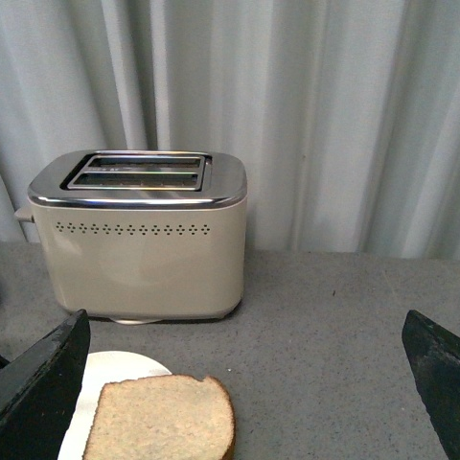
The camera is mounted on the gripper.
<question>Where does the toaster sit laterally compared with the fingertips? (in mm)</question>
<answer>left: 79 mm</answer>
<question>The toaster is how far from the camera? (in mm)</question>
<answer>approx. 412 mm</answer>
